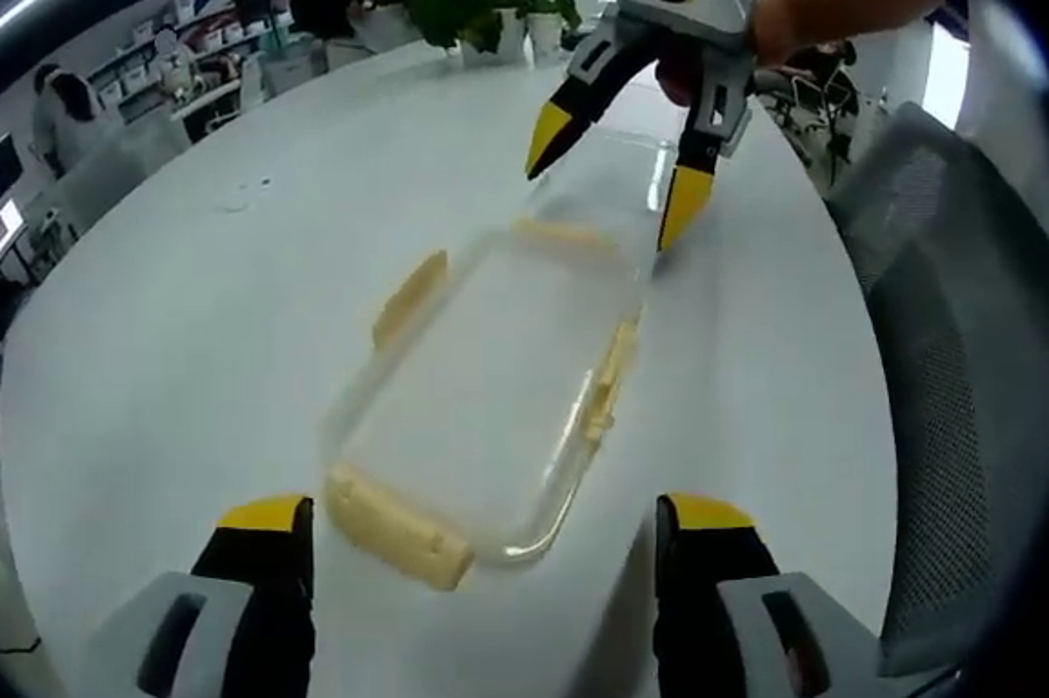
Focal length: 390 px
the container @ [462, 442], width
0.108 metres

Camera-to-container @ [462, 442] range?
0.158 metres

